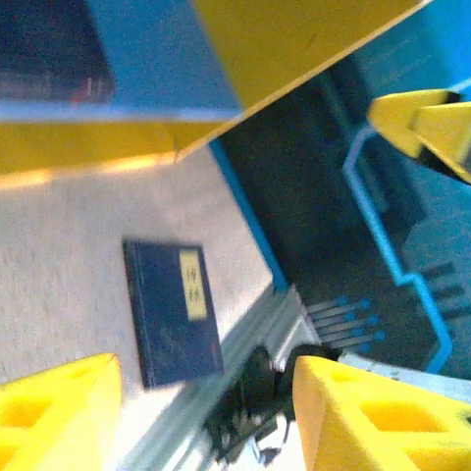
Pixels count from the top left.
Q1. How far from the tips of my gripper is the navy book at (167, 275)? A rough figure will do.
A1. 42 centimetres.

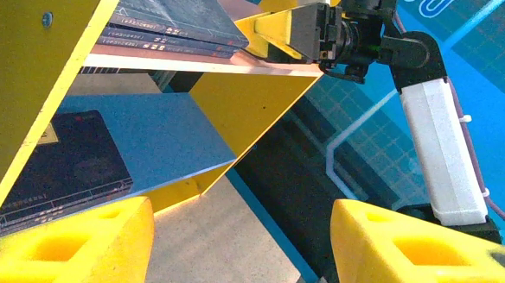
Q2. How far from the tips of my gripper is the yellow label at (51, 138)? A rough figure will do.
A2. 42 centimetres.

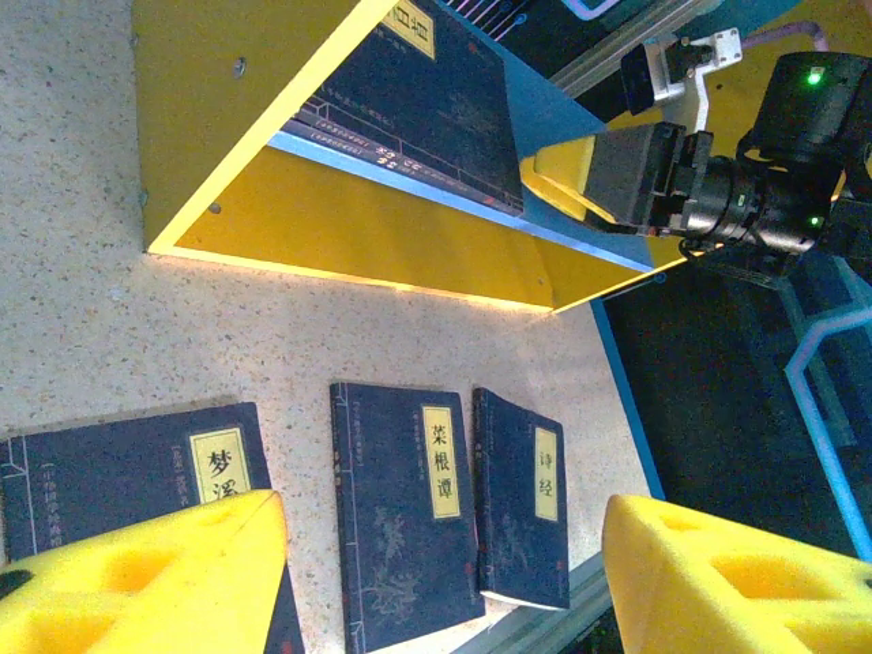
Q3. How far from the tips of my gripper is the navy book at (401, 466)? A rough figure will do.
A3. 33 centimetres.

